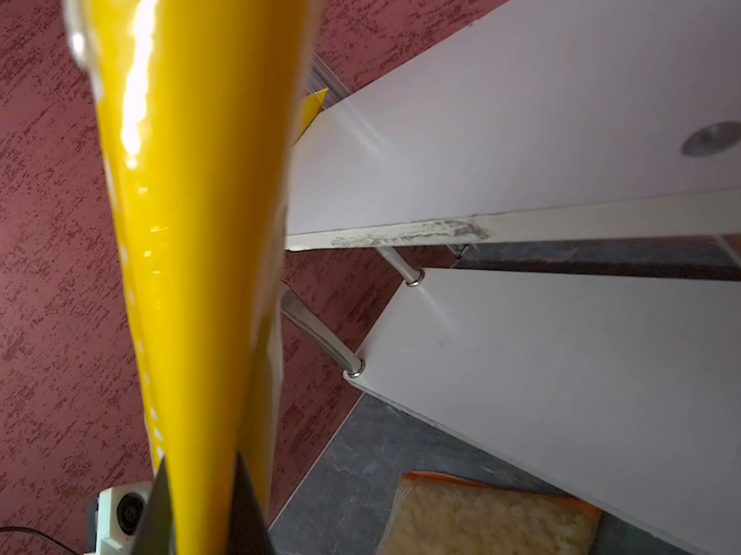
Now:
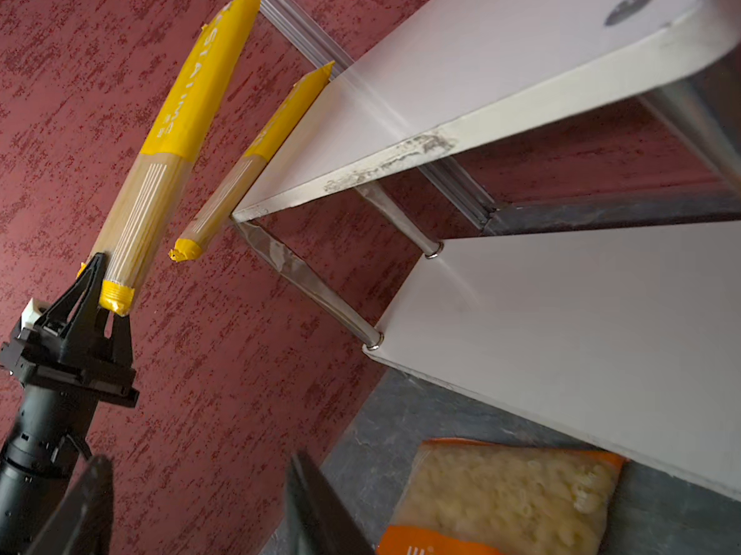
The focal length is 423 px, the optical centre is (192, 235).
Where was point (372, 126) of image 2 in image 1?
[382, 181]
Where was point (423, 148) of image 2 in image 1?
[454, 232]
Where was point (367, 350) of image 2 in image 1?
[348, 377]
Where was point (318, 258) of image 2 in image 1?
[301, 280]
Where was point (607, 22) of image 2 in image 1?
[684, 150]
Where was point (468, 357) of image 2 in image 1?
[451, 394]
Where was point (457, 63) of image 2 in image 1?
[485, 138]
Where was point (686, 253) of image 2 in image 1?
[665, 309]
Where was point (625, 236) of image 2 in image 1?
[605, 284]
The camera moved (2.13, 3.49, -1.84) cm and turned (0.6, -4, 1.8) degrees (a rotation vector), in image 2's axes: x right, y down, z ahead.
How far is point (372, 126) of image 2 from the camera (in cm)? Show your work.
Same point in image 1: (382, 181)
Lens distortion: small
With the camera's turn undone = (382, 181) rotated by (-0.6, 4, -1.8) degrees = (417, 177)
Parallax in y = 177 - 126 = 51 px
Pixels from centre = 177 - 235 = -58 px
Depth = (focal length * move down - pixels from centre * move ahead) / parallax = (423 * 3.49 - (-58) * (-1.84)) / 51 = (1476.27 - 106.72) / 51 = 1369.55 / 51 = 26.9 cm
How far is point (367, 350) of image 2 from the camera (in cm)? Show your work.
Same point in image 1: (348, 377)
Lens distortion: small, but non-square pixels can throw off triangulation
Depth by eye ≈ 60.8 cm
